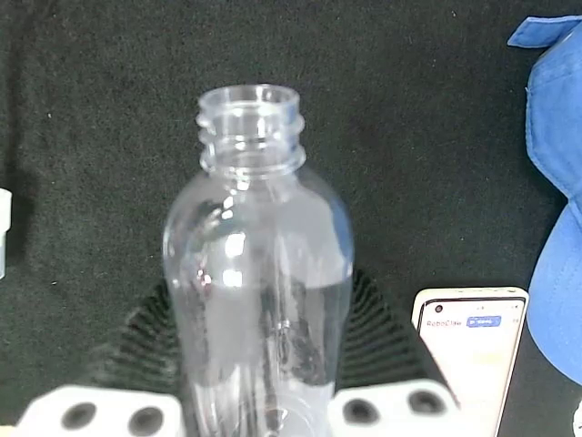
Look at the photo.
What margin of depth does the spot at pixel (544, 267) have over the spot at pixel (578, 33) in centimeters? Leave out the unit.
4.6
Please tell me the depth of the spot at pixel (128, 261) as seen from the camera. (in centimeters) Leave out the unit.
21.1
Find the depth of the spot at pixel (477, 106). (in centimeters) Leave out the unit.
22.4
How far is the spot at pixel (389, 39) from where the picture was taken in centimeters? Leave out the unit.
20.8
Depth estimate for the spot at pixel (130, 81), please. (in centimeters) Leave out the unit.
19.2
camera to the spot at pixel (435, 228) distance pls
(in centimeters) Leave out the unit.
23.6
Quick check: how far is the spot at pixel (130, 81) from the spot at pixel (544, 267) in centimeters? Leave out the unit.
25.0
